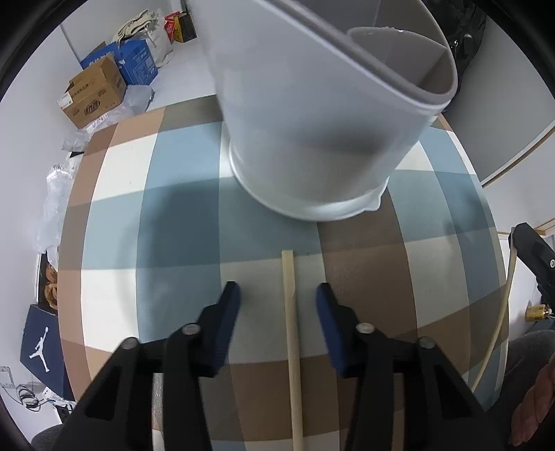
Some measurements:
<question>Depth of pixel (328, 334) minus depth of pixel (364, 358)? Use millimeters. Number only.</question>
<answer>24</answer>
<question>please estimate depth for pixel (336, 391)
Use millimeters. Number only.</question>
<answer>106</answer>
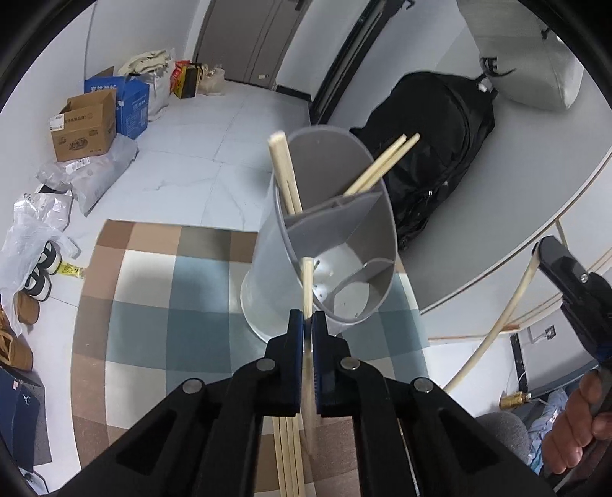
<question>Depth of pixel (397, 98) minus depth of pixel (280, 181)? Use millimeters. Number only.</question>
<answer>236</answer>
<question>please estimate depth for pixel (171, 262)
Use millimeters. Number only.</question>
<answer>230</answer>
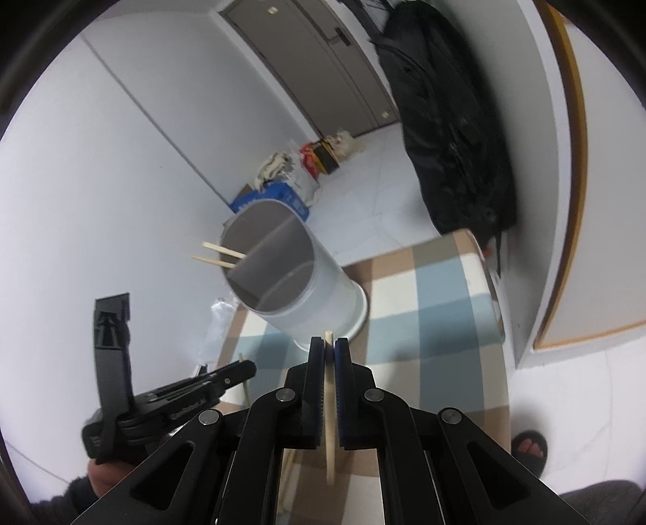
<question>Depth of pixel (485, 238) minus depth of pixel (311, 379)? Use millimeters. Number only.</question>
<answer>276</answer>
<question>please estimate depth for pixel (122, 202)
Use millimeters. Number only.</question>
<answer>796</answer>
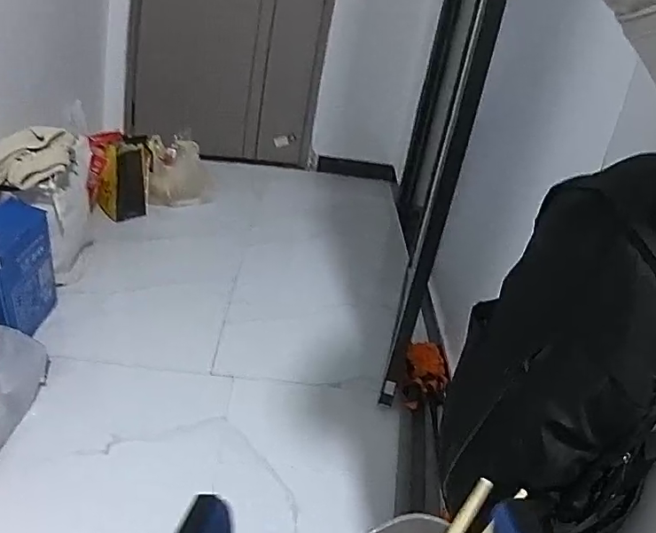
<question>Depth of pixel (381, 160) minus depth of pixel (366, 443)? Use millimeters. Number only.</question>
<answer>1391</answer>
<question>please estimate depth for pixel (50, 282)
Use millimeters. Number only.</question>
<answer>1274</answer>
